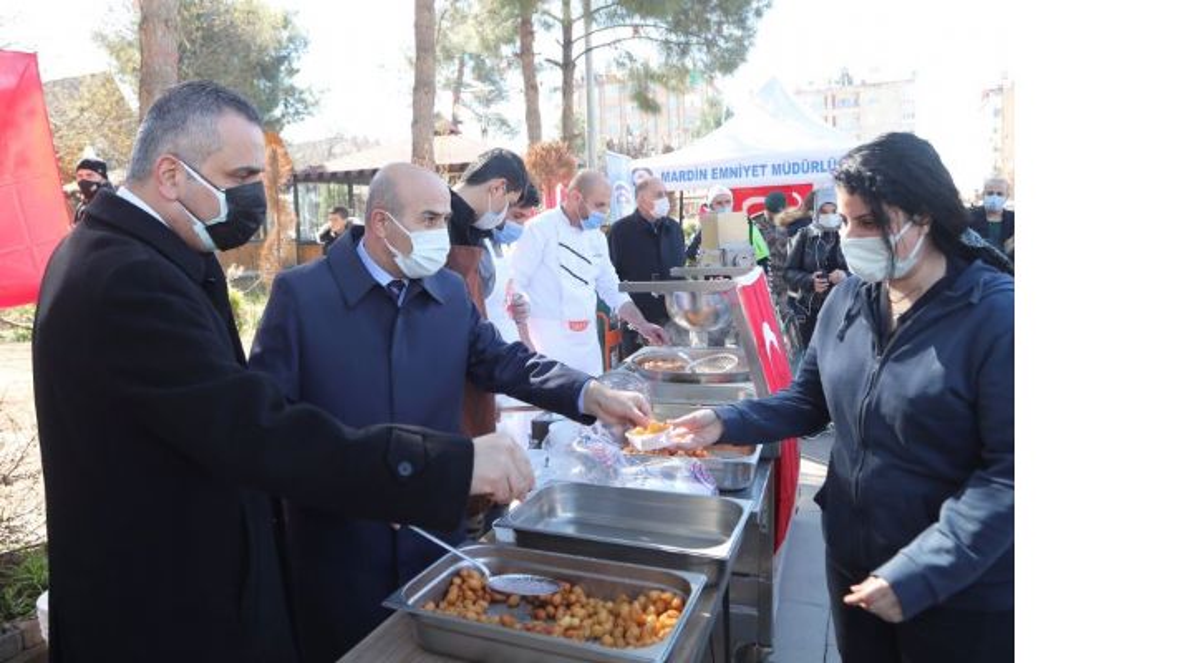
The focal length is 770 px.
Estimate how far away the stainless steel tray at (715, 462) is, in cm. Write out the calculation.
Edge pixels: (628, 452), (760, 452)
True size ≈ 39.4 cm
Apparent size = 760 − 628 = 132 px
Depth = focal length × true size / apparent size = 770 × 39.4 / 132 = 229.8 cm
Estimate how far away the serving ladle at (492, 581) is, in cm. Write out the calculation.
Edge pixels: (408, 528), (559, 586)
True size ≈ 32.8 cm
Apparent size = √((559 − 408)² + (586 − 528)²) = 162 px
Depth = focal length × true size / apparent size = 770 × 32.8 / 162 = 155.9 cm
